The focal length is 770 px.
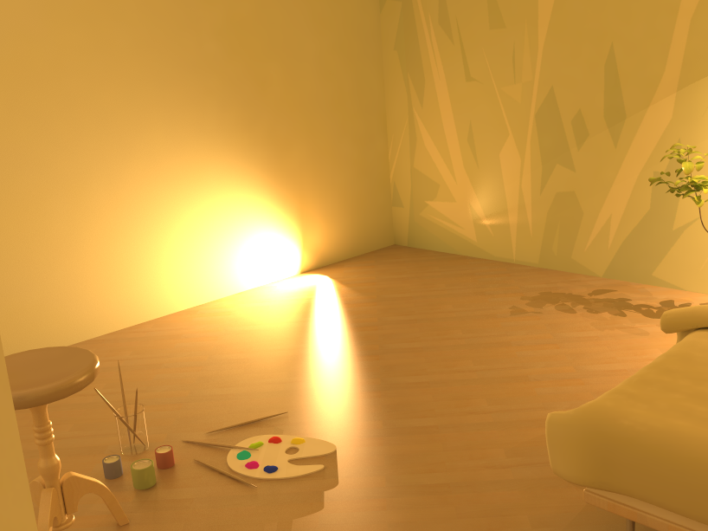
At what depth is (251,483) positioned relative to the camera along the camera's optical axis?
248 cm

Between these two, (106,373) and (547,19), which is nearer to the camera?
(106,373)

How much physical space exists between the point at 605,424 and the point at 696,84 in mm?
2533

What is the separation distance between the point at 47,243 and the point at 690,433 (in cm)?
306

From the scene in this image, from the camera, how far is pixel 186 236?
14.1ft

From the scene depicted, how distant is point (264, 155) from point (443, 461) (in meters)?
2.57

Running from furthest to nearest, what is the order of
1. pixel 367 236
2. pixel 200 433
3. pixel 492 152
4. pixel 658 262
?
pixel 367 236
pixel 492 152
pixel 658 262
pixel 200 433

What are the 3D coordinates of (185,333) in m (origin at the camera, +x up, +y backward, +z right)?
(-0.35, -3.96, -0.87)

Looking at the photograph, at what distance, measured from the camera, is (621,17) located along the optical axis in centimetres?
393

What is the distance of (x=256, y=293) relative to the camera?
456 centimetres

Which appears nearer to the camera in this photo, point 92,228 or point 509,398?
point 509,398

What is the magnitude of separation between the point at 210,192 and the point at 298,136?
72cm

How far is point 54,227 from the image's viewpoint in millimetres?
3764

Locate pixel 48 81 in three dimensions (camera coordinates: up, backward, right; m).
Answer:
(0.87, -3.64, -1.45)

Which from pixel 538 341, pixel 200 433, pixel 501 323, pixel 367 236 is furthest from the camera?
pixel 367 236

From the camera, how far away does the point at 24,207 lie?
12.0 ft

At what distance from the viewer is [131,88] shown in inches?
155

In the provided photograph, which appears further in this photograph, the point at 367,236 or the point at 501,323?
the point at 367,236

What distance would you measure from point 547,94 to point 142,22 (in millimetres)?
2244

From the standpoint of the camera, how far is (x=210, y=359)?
3.58 m

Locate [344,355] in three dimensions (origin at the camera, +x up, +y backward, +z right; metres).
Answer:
(-0.41, -3.50, -0.05)

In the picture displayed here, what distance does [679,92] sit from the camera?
3805 mm

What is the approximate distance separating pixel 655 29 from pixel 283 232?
7.81 feet
